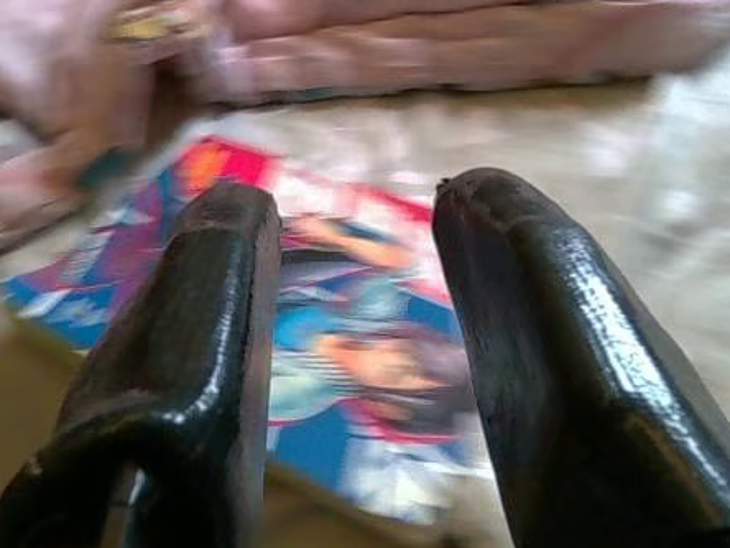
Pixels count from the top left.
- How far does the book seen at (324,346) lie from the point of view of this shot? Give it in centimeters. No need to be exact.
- 27 cm
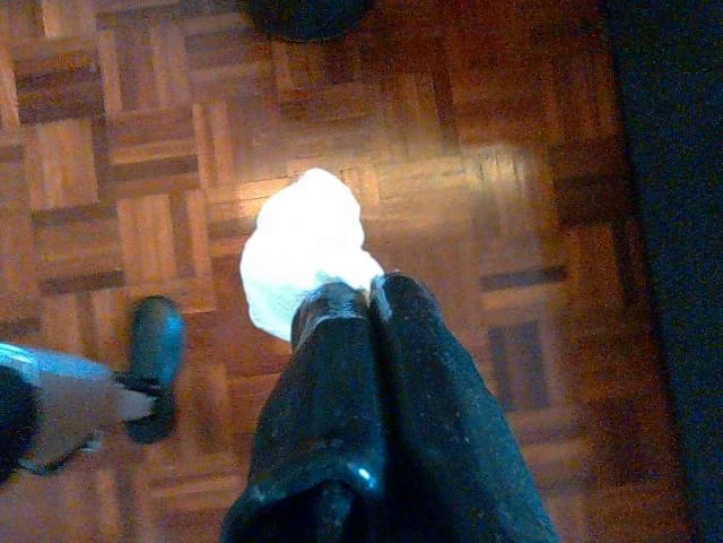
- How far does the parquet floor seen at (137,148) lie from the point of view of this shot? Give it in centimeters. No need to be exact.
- 67 cm
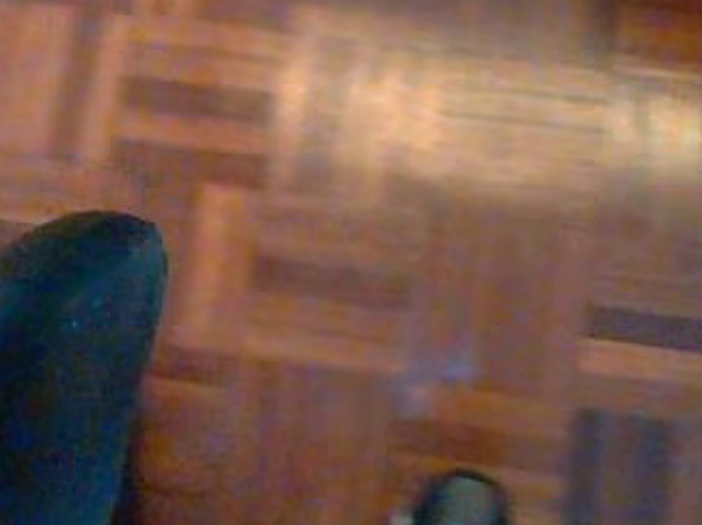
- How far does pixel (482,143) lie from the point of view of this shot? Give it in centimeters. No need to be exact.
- 66 cm
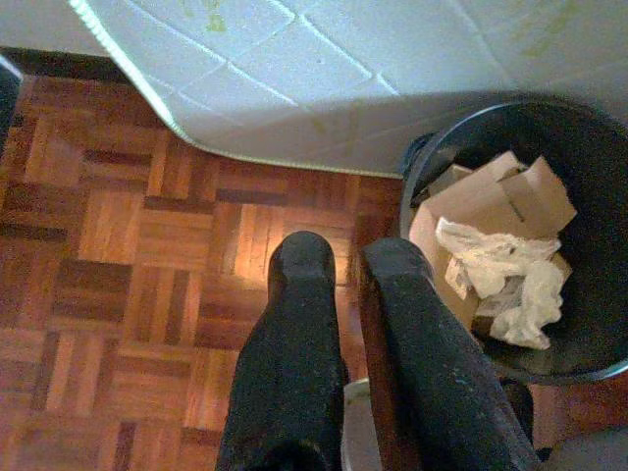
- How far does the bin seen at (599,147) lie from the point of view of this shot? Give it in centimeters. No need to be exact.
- 43 cm
